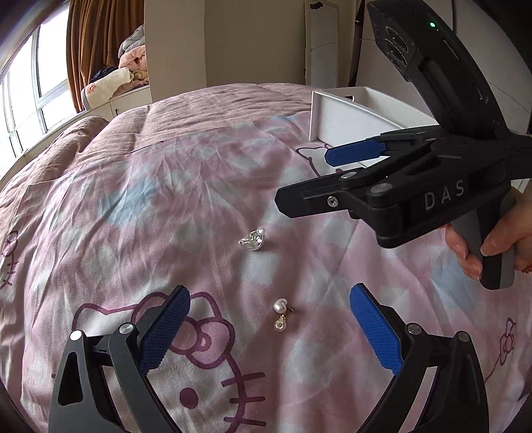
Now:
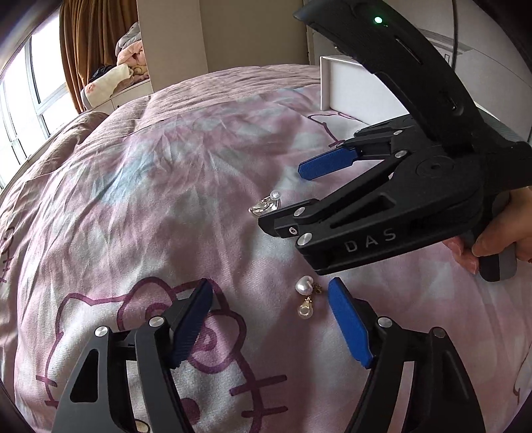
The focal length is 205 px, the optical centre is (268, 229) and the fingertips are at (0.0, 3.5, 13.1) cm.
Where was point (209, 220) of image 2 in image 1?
[206, 248]
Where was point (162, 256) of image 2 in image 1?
[167, 276]
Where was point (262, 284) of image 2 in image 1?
[247, 302]
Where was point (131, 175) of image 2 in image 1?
[136, 198]
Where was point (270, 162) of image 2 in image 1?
[259, 196]
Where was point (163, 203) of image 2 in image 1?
[167, 230]
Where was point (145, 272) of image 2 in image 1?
[153, 288]
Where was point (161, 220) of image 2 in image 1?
[166, 246]
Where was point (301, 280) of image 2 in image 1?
[278, 301]
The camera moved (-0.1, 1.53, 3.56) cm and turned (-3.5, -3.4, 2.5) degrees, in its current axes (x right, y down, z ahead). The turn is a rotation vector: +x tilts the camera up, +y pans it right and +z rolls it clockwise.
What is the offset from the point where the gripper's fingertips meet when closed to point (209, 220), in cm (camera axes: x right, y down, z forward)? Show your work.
In image 1: (206, 248)
Lens distortion: small
Without the rotation = (206, 248) rotated by (3.5, 3.4, -2.5) degrees = (220, 238)
Shift in y = 238 − 220 = 18 px
Pixels from centre = 238 − 229 = 9 px
Depth = (focal length × move down − pixels from centre × move ahead) ÷ shift = (205 × 1.53 − 9 × 3.56) ÷ 18 = (313.65 − 32.04) ÷ 18 = 281.61 ÷ 18 = 15.6 cm
Right of the camera = (x − centre x) × depth ÷ focal length = (209 − 268) × 15.6 ÷ 205 = -4.5 cm
Down from the camera = (y − centre y) × depth ÷ focal length = (220 − 229) × 15.6 ÷ 205 = -0.7 cm
From the fingertips = (right, down, depth) − fingertips = (-4.5, -0.7, 15.6) − (0.0, 3.5, 13.1) = (-4.5, -4.2, 2.5) cm
Between the fingers? no
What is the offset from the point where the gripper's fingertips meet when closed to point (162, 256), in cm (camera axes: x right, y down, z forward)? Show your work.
In image 1: (167, 276)
Lens distortion: significant, but it mostly cancels in the depth
Without the rotation = (167, 276) rotated by (3.5, 3.4, -2.5) degrees = (185, 266)
Shift in x = 185 − 162 = 23 px
Pixels from centre = 185 − 268 = -83 px
Depth = (focal length × move right − pixels from centre × move ahead) ÷ shift = (205 × (-0.1) − (-83) × 3.56) ÷ 23 = (-20.5 − (-295.48)) ÷ 23 = 274.98 ÷ 23 = 12.0 cm
Right of the camera ≈ -7.0 cm
Down from the camera ≈ 1.7 cm
From the fingertips = (right, down, depth) − fingertips = (-7.0, 1.7, 12.0) − (0.0, 3.5, 13.1) = (-7.0, -1.8, -1.1) cm
Between the fingers? no
